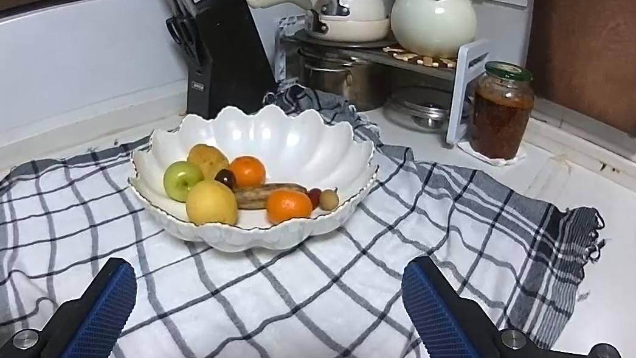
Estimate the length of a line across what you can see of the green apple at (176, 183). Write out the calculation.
True size ≈ 4.9 cm
Opposite edges: (167, 195), (193, 163)
Apparent size = √((193 − 167)² + (195 − 163)²) = 41 px
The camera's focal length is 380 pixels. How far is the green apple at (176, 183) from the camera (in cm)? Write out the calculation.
Depth = focal length × true size ÷ apparent size = 380 × 4.9 ÷ 41 = 45.4 cm
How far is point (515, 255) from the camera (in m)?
0.336
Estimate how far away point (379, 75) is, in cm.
69.8
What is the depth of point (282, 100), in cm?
69.8
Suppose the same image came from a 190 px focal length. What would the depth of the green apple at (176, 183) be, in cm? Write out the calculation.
Depth = focal length × true size ÷ apparent size = 190 × 4.9 ÷ 41 = 22.7 cm
